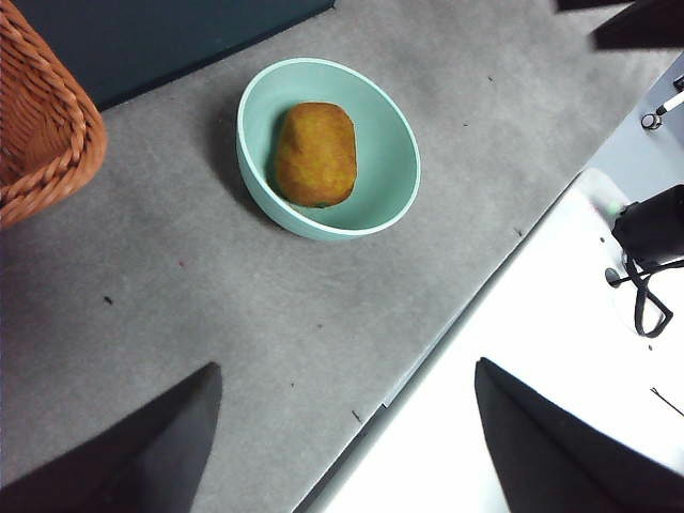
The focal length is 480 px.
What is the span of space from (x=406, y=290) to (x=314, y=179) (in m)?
0.108

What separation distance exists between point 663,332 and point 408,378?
0.925 ft

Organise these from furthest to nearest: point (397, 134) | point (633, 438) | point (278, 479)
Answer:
point (633, 438), point (397, 134), point (278, 479)

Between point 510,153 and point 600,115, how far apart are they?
16.2 centimetres

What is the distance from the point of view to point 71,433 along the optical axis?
0.779 feet

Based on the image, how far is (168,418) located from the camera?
0.092 metres

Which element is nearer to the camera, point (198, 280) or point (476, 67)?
point (198, 280)

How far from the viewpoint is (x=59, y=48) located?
0.965 feet

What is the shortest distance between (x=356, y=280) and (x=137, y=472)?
256 mm

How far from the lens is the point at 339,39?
15.83 inches

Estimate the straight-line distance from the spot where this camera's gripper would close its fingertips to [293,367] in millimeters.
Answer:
180

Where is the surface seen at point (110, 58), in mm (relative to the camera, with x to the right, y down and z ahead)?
(-151, -125, 307)

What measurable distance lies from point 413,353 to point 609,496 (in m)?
0.268

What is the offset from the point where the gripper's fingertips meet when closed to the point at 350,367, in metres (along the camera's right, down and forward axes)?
(-0.001, 0.041, 0.188)

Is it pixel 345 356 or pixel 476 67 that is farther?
pixel 476 67

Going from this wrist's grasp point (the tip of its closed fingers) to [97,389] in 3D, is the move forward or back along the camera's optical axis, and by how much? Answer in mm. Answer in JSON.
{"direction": "forward", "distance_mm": 125}

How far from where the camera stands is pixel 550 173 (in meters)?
0.462

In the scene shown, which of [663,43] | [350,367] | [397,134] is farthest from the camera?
[397,134]

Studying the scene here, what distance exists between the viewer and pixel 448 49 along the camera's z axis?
0.458 m

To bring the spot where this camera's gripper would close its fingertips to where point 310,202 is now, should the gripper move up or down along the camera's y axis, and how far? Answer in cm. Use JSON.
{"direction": "up", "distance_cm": 6.5}

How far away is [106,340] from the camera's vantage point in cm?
25.7

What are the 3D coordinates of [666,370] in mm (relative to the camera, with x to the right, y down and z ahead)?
(285, 102, 440)

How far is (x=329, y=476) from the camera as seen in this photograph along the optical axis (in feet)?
0.932

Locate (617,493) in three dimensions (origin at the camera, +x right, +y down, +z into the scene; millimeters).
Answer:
(37, 33, 68)

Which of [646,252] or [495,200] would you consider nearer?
[495,200]

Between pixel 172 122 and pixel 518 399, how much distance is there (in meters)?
0.287

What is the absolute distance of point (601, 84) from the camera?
1.817ft
